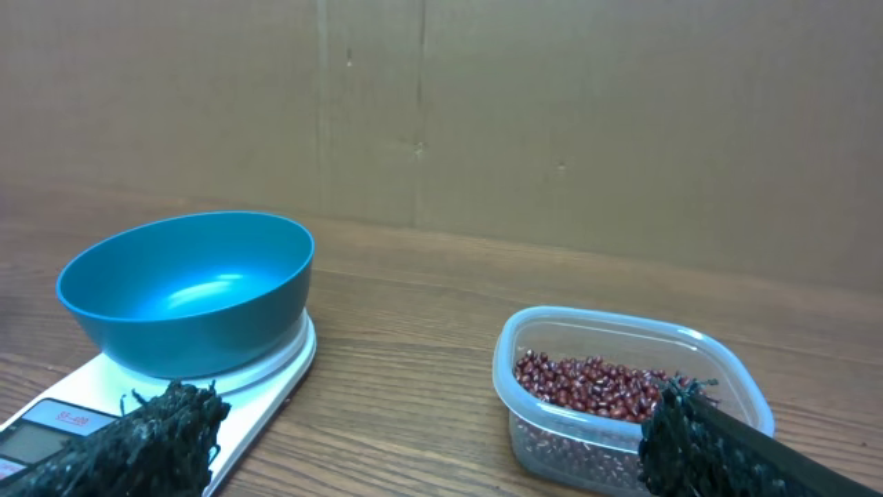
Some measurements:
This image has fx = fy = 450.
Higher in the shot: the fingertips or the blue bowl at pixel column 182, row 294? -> the blue bowl at pixel column 182, row 294
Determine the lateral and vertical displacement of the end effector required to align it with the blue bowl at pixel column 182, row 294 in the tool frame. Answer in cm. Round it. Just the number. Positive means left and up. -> [+22, -13]
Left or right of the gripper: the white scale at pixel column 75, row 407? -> left
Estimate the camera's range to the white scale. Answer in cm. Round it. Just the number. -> 30
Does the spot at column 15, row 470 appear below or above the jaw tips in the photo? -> below
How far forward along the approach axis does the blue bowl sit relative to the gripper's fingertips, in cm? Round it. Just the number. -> 26
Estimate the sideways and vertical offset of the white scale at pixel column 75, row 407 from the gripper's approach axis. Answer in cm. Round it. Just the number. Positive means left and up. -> [+24, -15]
